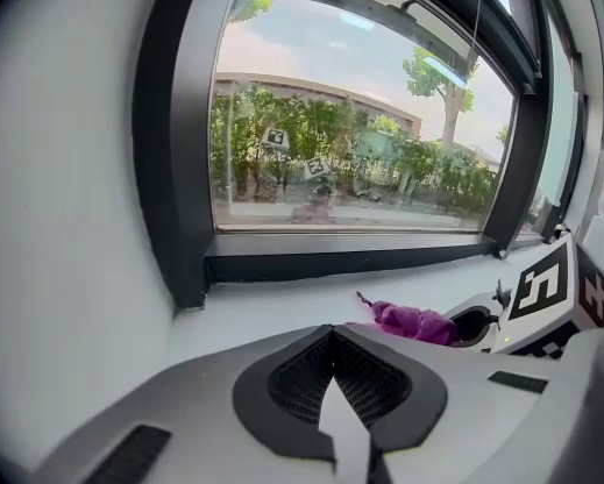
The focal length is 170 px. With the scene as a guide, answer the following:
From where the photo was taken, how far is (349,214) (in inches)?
14.64

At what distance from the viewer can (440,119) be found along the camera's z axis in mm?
290

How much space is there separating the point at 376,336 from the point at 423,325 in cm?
12.3

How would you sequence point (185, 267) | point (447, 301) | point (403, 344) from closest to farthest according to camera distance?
point (403, 344), point (185, 267), point (447, 301)

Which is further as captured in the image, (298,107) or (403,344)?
(298,107)

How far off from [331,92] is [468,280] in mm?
517

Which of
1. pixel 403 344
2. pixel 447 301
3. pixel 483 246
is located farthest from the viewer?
pixel 483 246

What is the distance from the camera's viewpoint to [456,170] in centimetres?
36.0

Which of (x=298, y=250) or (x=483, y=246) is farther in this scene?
(x=483, y=246)

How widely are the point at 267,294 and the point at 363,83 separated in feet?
1.368

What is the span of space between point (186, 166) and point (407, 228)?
474 millimetres

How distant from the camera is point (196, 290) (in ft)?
0.727

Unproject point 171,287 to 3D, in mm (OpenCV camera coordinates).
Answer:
(-176, 61, 211)

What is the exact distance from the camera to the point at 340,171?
1.074ft

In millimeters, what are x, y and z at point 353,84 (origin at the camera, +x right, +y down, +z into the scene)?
(84, -293, 249)

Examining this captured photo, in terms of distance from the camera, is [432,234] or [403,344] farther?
[432,234]

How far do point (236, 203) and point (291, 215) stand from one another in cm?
10.8

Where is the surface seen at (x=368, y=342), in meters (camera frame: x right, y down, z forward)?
(0.032, 0.051, 0.078)

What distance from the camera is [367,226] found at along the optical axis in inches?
15.38

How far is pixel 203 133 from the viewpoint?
0.706 feet

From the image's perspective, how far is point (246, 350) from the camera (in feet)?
0.247

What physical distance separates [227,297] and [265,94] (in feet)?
1.093

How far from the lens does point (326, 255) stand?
0.960ft
